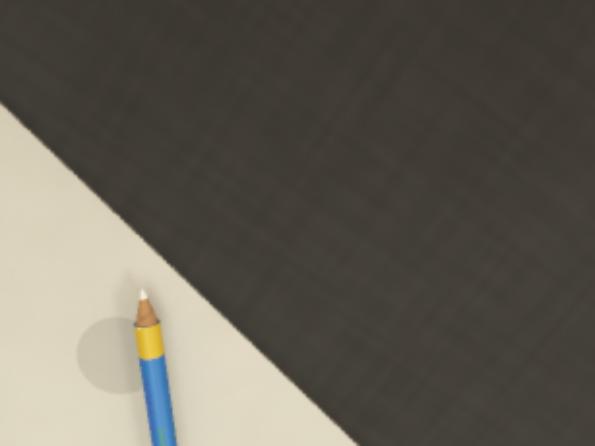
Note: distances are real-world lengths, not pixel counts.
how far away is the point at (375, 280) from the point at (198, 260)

Looks like 0.050m.

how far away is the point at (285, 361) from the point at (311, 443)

Looks like 0.027m.

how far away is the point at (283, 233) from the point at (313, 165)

Looks like 0.020m.

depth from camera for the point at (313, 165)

The point at (313, 165) sits about 0.170m away.

